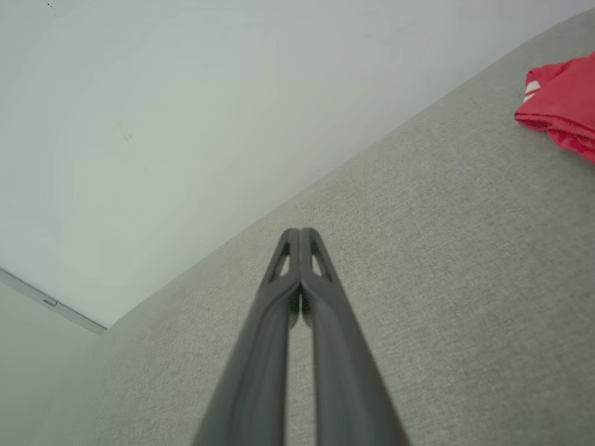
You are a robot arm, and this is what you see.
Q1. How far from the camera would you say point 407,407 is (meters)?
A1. 0.17 m

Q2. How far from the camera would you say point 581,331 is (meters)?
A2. 0.14 m

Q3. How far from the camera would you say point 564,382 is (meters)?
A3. 0.14 m

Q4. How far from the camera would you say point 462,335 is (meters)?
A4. 0.18 m

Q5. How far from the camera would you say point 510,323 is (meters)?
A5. 0.16 m

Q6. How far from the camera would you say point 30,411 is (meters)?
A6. 0.79 m

